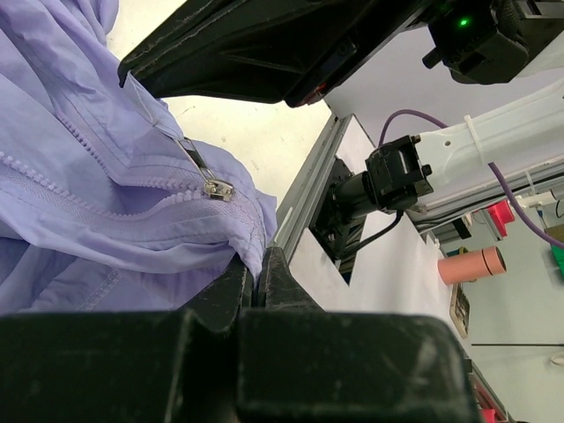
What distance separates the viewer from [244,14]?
128mm

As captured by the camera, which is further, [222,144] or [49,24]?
[222,144]

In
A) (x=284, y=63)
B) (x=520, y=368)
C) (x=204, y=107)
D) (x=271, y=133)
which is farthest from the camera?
(x=520, y=368)

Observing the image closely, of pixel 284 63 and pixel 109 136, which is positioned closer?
pixel 284 63

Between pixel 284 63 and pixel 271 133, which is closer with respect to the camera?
pixel 284 63

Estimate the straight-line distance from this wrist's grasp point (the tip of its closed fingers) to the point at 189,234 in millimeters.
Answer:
34

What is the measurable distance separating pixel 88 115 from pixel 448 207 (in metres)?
0.778

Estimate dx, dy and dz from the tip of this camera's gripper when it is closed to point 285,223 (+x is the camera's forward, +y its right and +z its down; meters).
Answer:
(0.284, 0.018, -0.006)

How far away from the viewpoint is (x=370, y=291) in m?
0.548

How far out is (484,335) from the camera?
2390 mm

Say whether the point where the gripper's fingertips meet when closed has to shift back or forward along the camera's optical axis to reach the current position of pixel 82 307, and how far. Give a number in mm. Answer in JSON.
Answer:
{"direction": "forward", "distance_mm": 29}

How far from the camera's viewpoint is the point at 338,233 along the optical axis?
0.513 meters

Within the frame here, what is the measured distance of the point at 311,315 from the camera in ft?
0.113

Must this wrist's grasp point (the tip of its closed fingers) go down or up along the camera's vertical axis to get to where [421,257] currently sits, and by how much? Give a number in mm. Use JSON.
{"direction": "down", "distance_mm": 81}

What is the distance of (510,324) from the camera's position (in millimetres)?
2339

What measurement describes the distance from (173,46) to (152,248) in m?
0.079

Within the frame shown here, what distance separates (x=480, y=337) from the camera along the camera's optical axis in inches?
94.02

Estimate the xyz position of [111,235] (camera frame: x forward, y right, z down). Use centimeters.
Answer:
(15.4, -7.3, 0.9)

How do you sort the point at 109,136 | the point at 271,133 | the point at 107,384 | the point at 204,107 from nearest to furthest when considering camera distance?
the point at 107,384, the point at 109,136, the point at 204,107, the point at 271,133

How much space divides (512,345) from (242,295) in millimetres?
2801

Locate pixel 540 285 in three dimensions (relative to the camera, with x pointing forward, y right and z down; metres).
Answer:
(2.408, 1.868, 0.492)

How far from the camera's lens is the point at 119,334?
3.3 cm

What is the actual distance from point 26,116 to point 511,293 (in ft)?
9.872

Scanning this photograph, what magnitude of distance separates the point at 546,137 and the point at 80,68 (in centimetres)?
44.9

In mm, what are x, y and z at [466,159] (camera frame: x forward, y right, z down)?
(411, 229, -67)

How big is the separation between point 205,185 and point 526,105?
41.0cm

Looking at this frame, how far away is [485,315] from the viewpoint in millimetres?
2474
